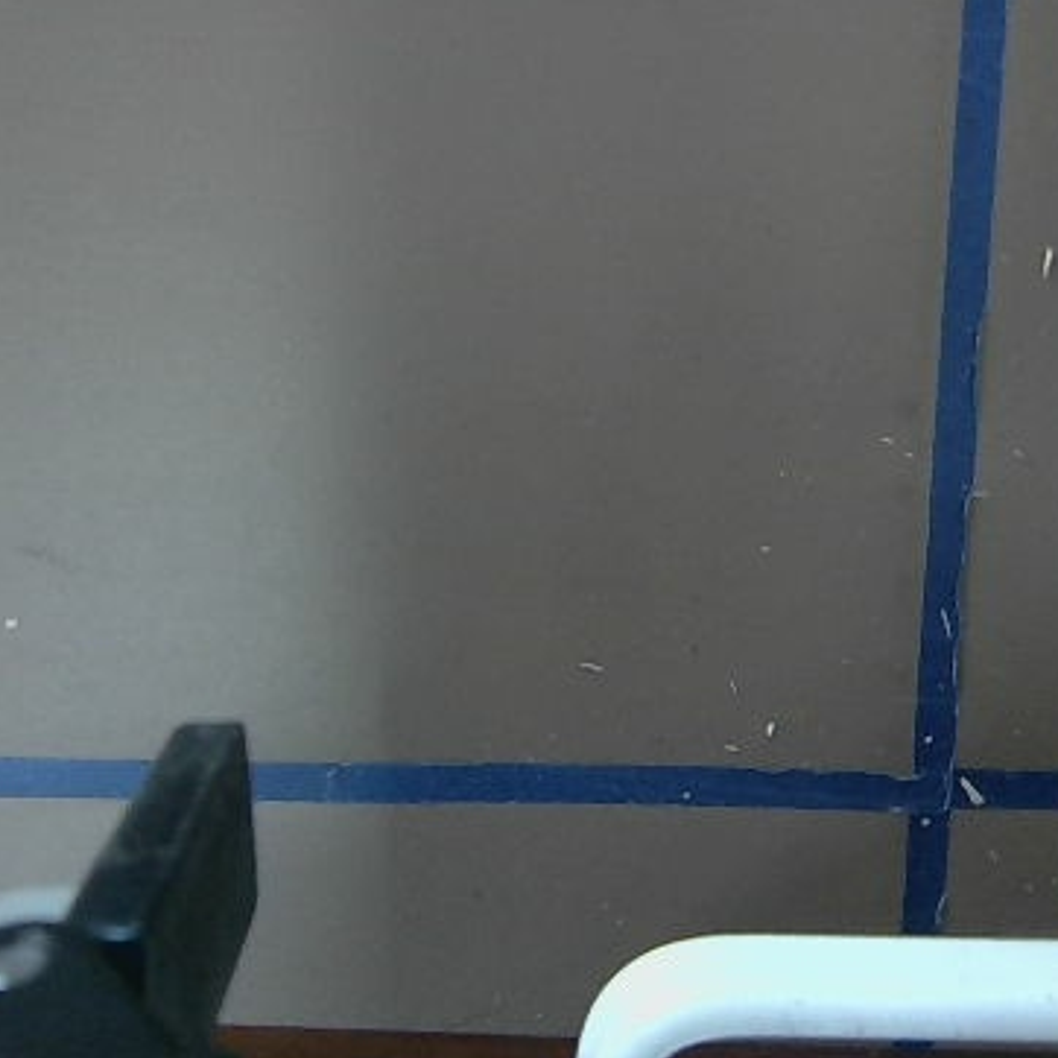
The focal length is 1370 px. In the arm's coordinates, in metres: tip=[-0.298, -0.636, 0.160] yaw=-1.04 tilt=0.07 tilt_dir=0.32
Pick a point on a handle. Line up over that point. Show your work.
Handle: at (857, 965)
Going straight down, the gripper lands at: (618, 479)
Offset right in the picture: about 0.025 m
Offset up in the picture: about -0.034 m
Picture right, in the arm's axes = (cos(yaw), sin(yaw)) = (cos(-1.04), sin(-1.04)) = (0.506, -0.862)
Picture up, in the arm's axes = (-sin(yaw), cos(yaw)) = (0.862, 0.506)
Move = offset right * picture right + offset up * picture up = 0.025 * (0.506, -0.862) + (-0.034) * (0.862, 0.506) = (-0.017, -0.039) m
New position = tip + move = (-0.298, -0.636) + (-0.017, -0.039) = (-0.315, -0.675) m
Length of the move = sqrt((-0.017)^2 + (-0.039)^2) = 0.043 m
Lined up before moving (within 0.02 m)? 0.043 >= 0.02, so no
